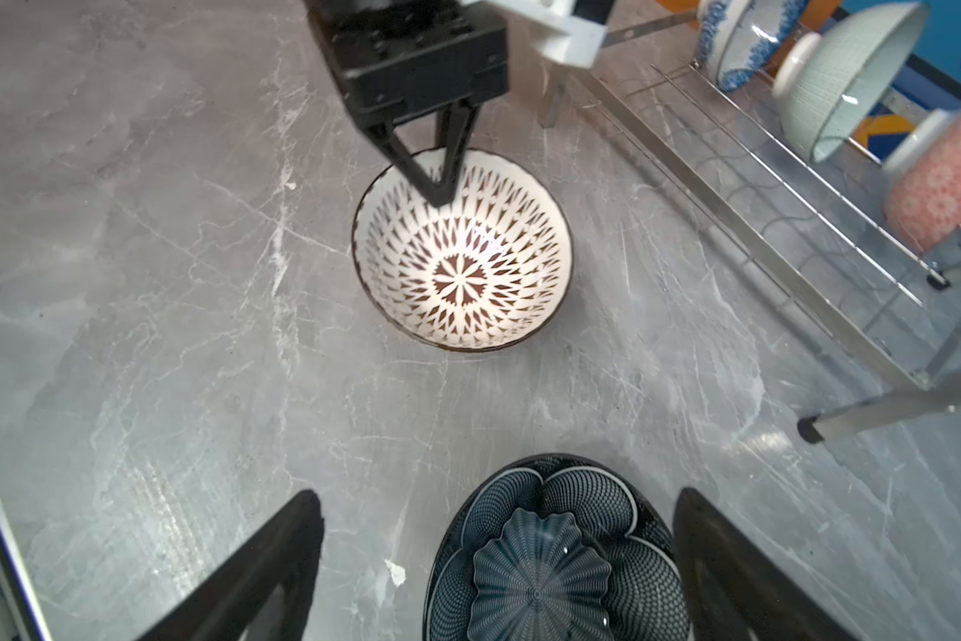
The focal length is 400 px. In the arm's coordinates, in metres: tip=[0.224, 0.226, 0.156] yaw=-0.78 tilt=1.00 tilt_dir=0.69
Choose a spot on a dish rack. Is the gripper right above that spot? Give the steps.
Dish rack: at (894, 303)
Where the gripper would land: (468, 522)
Gap right in the image ≈ 0.374 m
Gap up in the image ≈ 0.161 m
Image right, in the arm's axes = (cos(yaw), sin(yaw)) = (cos(-0.78), sin(-0.78)) = (0.711, -0.703)
Image up, in the arm's axes = (-sin(yaw), cos(yaw)) = (0.703, 0.711)
Move = gap right × image right + gap up × image up = 0.374 × (0.711, -0.703) + 0.161 × (0.703, 0.711) = (0.379, -0.148) m
Target = tip + move = (0.224, 0.226) + (0.379, -0.148) = (0.603, 0.078) m
Distance to move = √(0.379² + (-0.148)²) = 0.407 m
Lined up (within 0.02 m)? 0.407 ≥ 0.02, so no
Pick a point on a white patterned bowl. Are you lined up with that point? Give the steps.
White patterned bowl: at (464, 269)
Where the gripper would land: (468, 522)
Gap right in the image ≈ -0.006 m
Gap up in the image ≈ 0.129 m
Image right, in the arm's axes = (cos(yaw), sin(yaw)) = (cos(-0.78), sin(-0.78)) = (0.711, -0.703)
Image up, in the arm's axes = (-sin(yaw), cos(yaw)) = (0.703, 0.711)
Move = gap right × image right + gap up × image up = -0.006 × (0.711, -0.703) + 0.129 × (0.703, 0.711) = (0.086, 0.096) m
Target = tip + move = (0.224, 0.226) + (0.086, 0.096) = (0.310, 0.322) m
Distance to move = √(0.086² + 0.096²) = 0.129 m
Lined up (within 0.02 m)? 0.129 ≥ 0.02, so no
